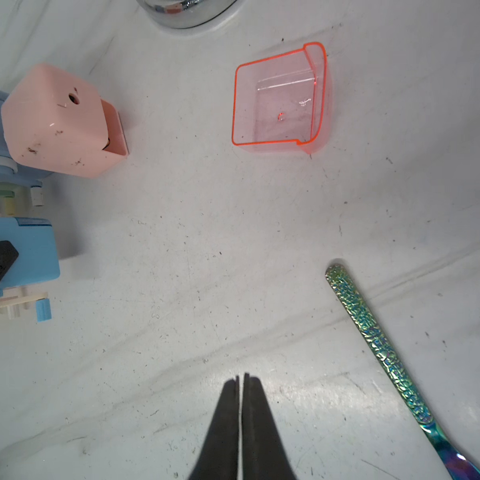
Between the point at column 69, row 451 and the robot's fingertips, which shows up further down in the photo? the point at column 69, row 451
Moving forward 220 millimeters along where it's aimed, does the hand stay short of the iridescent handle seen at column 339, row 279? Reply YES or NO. NO
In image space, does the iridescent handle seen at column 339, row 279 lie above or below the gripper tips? above
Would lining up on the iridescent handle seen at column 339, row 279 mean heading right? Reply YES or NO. YES
